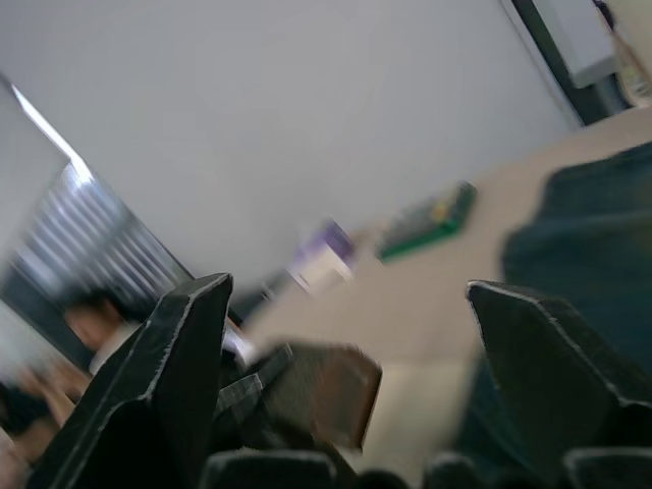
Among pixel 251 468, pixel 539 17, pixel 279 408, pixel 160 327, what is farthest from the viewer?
pixel 539 17

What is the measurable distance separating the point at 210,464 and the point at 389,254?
0.591 metres

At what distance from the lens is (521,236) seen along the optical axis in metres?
0.412

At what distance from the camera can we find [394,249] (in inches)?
24.23

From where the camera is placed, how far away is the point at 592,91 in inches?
26.03

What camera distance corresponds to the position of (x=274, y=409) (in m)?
0.187

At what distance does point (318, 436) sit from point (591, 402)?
0.426 ft

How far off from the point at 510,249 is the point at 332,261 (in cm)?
34.6

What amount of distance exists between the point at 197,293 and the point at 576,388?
70 millimetres

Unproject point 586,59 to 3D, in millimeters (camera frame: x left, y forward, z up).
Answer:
(-411, 627, 300)

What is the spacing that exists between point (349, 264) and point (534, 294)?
65.2 centimetres

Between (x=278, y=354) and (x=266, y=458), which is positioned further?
(x=278, y=354)

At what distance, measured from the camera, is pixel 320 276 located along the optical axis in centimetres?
71.7

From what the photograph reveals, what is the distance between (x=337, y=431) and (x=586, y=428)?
0.123m

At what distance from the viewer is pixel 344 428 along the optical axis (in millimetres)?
171

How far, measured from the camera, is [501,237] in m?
0.454

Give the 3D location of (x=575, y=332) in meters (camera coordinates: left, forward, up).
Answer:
(-0.043, 0.069, -0.015)

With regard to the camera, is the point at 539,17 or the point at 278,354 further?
the point at 539,17

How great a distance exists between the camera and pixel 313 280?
721mm

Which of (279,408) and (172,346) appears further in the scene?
(279,408)

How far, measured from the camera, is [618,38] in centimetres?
44.4

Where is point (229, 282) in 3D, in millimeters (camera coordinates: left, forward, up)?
(25, 104, -9)

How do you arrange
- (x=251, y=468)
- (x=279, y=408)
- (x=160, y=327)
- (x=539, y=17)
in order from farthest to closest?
(x=539, y=17)
(x=279, y=408)
(x=160, y=327)
(x=251, y=468)
